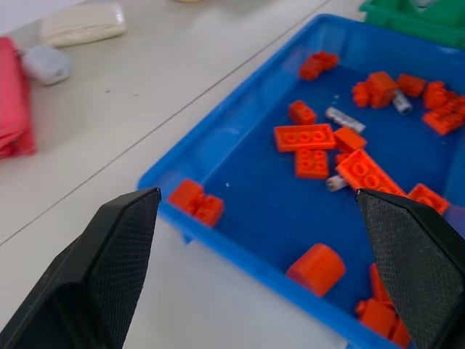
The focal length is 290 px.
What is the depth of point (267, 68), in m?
0.307
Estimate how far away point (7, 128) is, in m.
0.306
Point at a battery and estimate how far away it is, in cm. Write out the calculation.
Position in the image: (346, 118)
Edges: (326, 109), (362, 131)
Size in the image = √((362 - 326)² + (131 - 109)²) = 42 px
Real size ≈ 4.8 cm
Distance = focal length × real size / size in the image = 290 × 4.8 / 42 = 33.1 cm
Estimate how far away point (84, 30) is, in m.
0.463
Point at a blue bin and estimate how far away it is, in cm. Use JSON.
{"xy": [218, 156], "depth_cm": 29.1}
